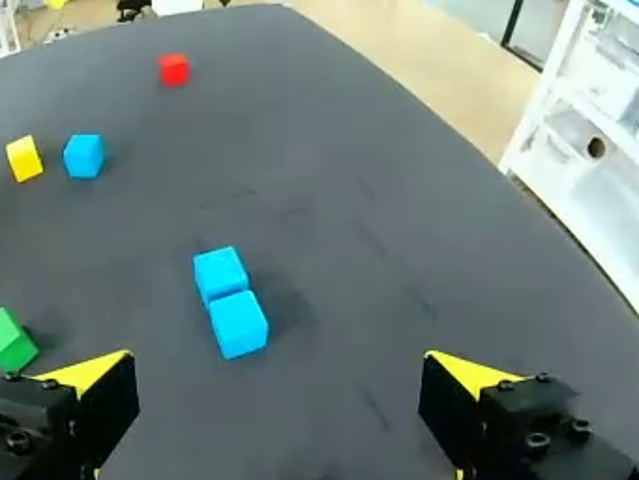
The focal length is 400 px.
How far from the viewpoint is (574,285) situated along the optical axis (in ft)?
1.104

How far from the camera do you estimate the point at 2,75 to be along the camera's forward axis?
1.418ft

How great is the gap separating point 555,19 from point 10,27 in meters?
4.343

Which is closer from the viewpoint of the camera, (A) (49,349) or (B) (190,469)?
(B) (190,469)

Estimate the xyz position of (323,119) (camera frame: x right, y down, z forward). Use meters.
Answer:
(0.005, -0.139, 0.443)

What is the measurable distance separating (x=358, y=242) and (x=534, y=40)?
11.411ft

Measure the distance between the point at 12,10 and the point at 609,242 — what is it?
4.034 m

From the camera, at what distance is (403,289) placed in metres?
0.309

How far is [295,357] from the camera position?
10.21 inches

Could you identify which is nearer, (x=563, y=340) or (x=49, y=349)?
(x=49, y=349)

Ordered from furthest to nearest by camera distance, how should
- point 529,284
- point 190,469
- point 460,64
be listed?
point 460,64
point 529,284
point 190,469

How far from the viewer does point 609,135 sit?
1.062m

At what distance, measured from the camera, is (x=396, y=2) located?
10.481 ft

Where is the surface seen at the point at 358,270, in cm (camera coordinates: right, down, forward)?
(3.1, 2.5, 31.4)

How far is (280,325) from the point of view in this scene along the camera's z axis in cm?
27.3

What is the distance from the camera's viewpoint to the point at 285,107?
44.8 cm

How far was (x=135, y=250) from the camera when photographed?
0.291 metres

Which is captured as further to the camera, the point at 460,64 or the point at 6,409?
the point at 460,64

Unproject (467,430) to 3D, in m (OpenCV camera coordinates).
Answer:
(0.035, 0.044, 0.080)

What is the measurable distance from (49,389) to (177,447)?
16.7 centimetres

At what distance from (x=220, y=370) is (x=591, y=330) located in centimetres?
32.7

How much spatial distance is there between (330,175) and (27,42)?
326.5 cm

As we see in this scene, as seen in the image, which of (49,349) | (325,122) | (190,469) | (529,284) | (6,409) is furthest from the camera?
(325,122)
